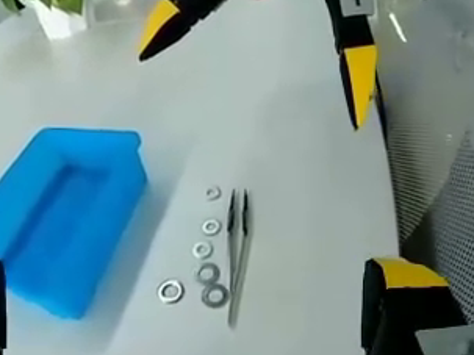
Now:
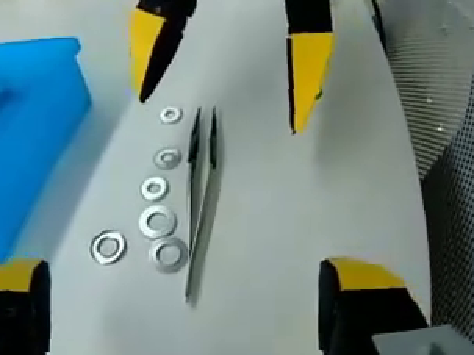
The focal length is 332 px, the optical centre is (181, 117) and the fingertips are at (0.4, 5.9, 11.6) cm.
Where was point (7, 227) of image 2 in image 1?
[90, 280]
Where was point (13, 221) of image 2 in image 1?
[94, 275]
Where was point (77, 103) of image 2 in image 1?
[136, 183]
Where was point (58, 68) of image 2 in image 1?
[122, 156]
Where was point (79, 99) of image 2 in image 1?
[138, 179]
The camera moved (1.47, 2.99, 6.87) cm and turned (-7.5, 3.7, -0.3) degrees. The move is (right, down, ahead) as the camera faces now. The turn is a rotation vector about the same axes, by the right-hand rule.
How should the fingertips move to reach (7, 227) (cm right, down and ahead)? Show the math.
Match in image 1: (90, 280)
Lens distortion: too large to triangulate
Estimated depth ≈ 15.9 cm
Right of the camera ≈ -9.7 cm
Down from the camera ≈ 6.1 cm
Offset = (right, down, depth) - fingertips = (-9.7, 6.1, 15.9) - (0.4, 5.9, 11.6) = (-10.1, 0.2, 4.3) cm
If I closed now, would that point be between the fingertips? no
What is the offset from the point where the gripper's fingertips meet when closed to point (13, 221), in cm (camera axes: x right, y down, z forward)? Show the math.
Match in image 1: (94, 275)
Lens distortion: too large to triangulate
Estimated depth ≈ 16.5 cm
Right of the camera ≈ -9.6 cm
Down from the camera ≈ 5.9 cm
Offset = (right, down, depth) - fingertips = (-9.6, 5.9, 16.5) - (0.4, 5.9, 11.6) = (-10.0, 0.0, 4.9) cm
If I closed now, would that point be between the fingertips? no
